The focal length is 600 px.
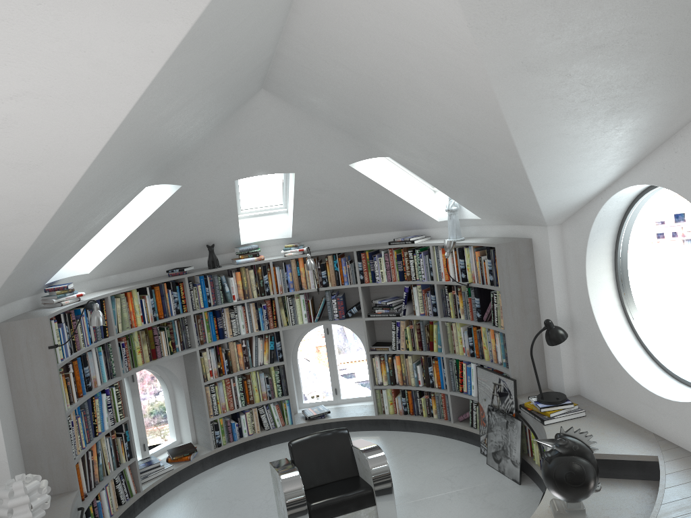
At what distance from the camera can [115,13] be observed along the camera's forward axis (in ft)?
5.92

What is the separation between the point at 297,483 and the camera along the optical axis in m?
4.37

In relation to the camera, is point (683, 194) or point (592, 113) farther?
point (683, 194)

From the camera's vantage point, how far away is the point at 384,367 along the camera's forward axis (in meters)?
6.56

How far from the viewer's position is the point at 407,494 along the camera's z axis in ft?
17.1

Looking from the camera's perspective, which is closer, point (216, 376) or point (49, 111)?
point (49, 111)

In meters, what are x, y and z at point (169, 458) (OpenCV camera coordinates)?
(-1.79, 2.23, 6.11)

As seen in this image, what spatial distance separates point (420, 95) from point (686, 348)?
1949 cm

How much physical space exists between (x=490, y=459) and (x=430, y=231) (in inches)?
92.3

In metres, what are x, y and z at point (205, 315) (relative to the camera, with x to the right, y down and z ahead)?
(-1.48, 0.79, 6.34)

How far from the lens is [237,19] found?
2266 millimetres

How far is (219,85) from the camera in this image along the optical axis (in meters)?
3.20

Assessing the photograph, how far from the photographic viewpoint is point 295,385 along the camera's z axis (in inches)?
280

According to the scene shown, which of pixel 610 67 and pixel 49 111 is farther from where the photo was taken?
pixel 610 67

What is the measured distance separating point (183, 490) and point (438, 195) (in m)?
3.87

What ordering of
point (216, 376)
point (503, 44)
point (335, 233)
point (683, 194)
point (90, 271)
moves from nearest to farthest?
point (503, 44) → point (683, 194) → point (90, 271) → point (216, 376) → point (335, 233)

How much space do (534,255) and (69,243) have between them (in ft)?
12.4

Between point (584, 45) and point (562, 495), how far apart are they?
8.50ft

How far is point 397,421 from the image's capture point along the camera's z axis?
21.5 feet

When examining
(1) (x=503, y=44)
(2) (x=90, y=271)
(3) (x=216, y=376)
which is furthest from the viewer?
(3) (x=216, y=376)

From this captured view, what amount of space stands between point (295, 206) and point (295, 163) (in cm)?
75

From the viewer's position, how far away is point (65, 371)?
4843 millimetres

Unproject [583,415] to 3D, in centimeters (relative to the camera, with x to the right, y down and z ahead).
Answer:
(186, 136, 467)
